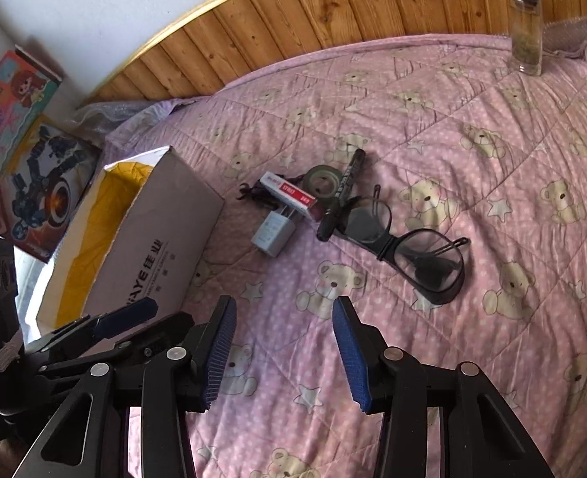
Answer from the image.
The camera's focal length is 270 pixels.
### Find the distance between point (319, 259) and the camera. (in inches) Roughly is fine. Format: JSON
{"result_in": 11}

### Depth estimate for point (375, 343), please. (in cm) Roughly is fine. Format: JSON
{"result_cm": 9}

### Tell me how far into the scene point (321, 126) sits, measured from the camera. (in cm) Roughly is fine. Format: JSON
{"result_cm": 36}

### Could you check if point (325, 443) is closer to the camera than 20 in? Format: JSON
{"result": true}

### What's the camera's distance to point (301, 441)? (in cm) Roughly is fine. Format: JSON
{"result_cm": 18}

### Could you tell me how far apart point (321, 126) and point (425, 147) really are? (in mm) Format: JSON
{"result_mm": 157}

